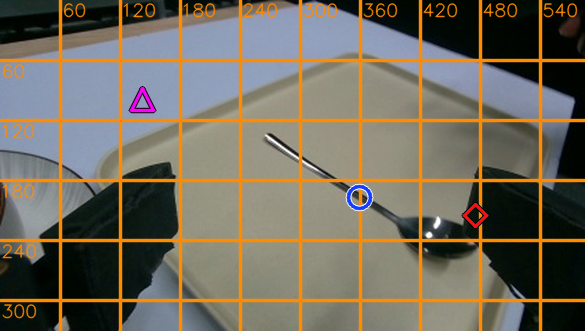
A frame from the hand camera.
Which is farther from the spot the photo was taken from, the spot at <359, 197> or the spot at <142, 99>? the spot at <142, 99>
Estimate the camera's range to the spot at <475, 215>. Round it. 8cm
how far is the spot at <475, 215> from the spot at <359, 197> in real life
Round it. 16cm
